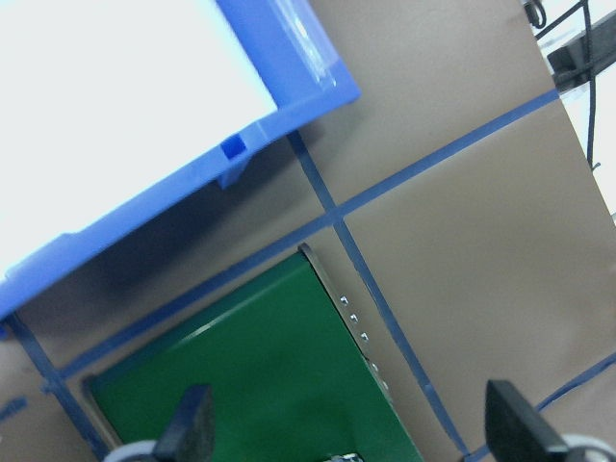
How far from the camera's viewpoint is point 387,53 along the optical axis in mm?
354

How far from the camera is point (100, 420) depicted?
0.263 meters

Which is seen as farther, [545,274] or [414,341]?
[545,274]

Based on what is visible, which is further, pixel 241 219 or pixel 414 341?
pixel 414 341

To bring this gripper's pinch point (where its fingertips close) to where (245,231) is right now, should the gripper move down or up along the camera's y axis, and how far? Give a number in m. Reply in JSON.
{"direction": "up", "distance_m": 0.058}

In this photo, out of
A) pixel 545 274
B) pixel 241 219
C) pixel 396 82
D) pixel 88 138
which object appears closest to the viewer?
pixel 88 138

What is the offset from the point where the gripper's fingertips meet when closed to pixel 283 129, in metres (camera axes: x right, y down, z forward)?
(-0.026, -0.110, 0.067)

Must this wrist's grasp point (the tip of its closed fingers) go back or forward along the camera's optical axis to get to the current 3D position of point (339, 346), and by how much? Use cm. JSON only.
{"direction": "forward", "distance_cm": 12.6}

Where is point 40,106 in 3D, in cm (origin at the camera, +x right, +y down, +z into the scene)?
(-16.7, -7.8, 27.5)

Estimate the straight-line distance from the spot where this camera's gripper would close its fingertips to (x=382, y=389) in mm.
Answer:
149

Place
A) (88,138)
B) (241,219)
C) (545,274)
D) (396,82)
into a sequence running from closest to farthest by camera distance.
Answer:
1. (88,138)
2. (241,219)
3. (396,82)
4. (545,274)

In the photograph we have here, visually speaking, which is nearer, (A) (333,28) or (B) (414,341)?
(A) (333,28)

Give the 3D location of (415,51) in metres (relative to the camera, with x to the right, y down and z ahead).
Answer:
(0.084, -0.146, 0.359)

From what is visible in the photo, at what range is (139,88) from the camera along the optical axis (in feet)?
0.943

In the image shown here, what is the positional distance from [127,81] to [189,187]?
0.430ft

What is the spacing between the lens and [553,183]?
0.392m

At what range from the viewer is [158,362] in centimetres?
26.3

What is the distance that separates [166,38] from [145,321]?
19.5cm

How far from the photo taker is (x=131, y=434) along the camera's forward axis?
0.863 ft

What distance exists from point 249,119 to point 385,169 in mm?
118

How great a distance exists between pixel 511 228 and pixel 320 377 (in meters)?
0.216

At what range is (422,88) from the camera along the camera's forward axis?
1.187 feet

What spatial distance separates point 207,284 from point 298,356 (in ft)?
0.307

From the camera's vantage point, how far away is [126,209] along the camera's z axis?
0.193 meters

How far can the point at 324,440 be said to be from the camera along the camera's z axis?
0.946ft

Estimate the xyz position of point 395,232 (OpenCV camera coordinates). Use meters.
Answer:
(0.068, 0.000, 0.362)

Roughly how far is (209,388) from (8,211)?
8.26 inches
